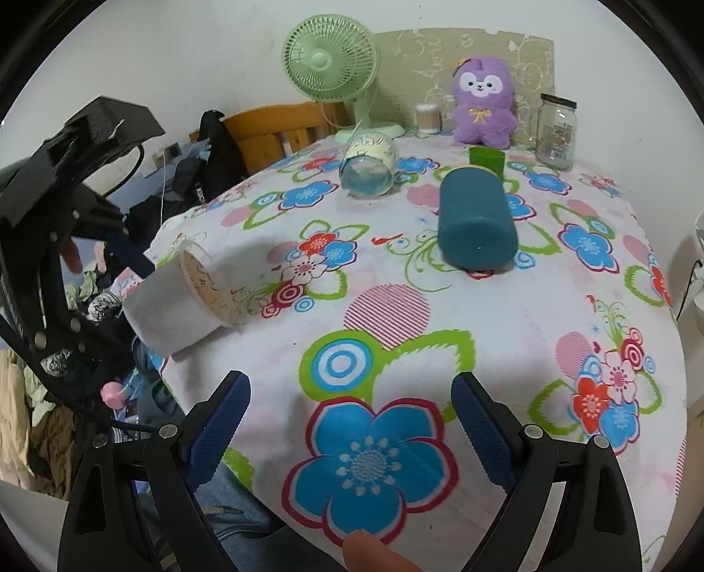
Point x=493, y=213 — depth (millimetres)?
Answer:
Approximately 169 mm.
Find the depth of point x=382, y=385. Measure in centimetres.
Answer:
Approximately 15 cm.
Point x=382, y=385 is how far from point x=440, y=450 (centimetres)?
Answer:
Approximately 5 cm.
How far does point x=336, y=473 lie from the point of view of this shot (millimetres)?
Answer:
Approximately 120 mm.
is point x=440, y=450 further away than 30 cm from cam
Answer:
No.
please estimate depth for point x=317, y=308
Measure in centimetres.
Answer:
Approximately 21 cm.
